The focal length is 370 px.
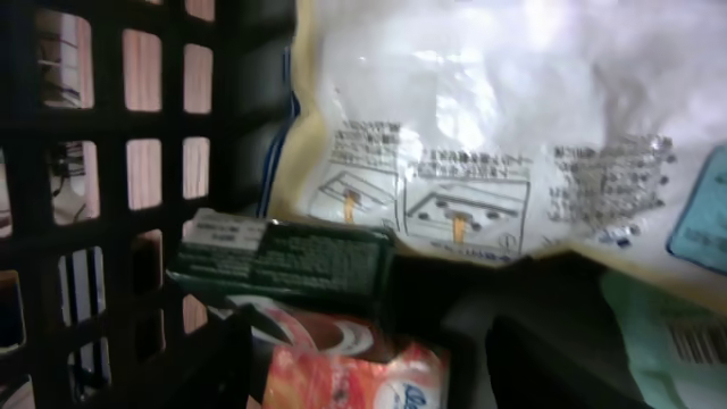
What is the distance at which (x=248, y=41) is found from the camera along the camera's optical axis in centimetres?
15.3

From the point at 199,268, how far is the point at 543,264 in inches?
4.64

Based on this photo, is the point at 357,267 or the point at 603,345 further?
the point at 603,345

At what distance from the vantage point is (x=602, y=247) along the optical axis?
91 millimetres

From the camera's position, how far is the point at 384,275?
100 mm

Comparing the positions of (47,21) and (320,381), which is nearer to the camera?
(47,21)

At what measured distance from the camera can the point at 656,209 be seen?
85 millimetres

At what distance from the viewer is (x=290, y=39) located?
15.2 centimetres

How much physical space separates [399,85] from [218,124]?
0.298 ft

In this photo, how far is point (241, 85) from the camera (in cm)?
15.7

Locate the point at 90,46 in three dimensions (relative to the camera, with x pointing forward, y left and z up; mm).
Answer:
(106, 80, 46)

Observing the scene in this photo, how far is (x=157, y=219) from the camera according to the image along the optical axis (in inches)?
5.51

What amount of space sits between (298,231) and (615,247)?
0.083m

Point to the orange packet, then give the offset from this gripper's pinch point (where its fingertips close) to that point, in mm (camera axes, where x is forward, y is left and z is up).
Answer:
[329,381], offset (56, 14, -39)

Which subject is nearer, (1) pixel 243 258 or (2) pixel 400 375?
(1) pixel 243 258

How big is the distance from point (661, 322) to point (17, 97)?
19.6 cm

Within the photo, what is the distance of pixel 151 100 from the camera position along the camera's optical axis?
0.416 ft

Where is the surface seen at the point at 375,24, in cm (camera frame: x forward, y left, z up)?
(10.0, -0.2, 4.9)
